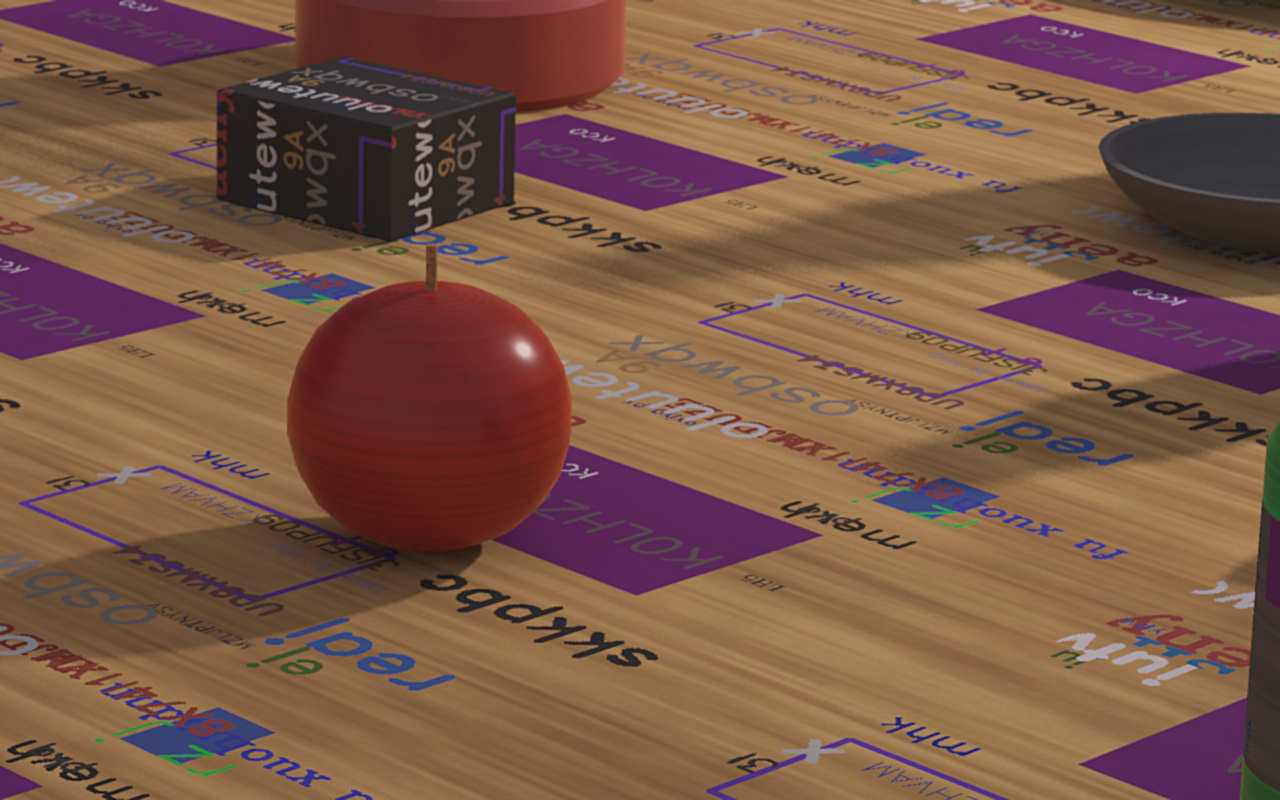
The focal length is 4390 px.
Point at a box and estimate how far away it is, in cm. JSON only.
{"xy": [366, 147], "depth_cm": 119.2}
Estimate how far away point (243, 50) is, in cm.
140.2
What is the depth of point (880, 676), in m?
0.899
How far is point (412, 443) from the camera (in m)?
0.931
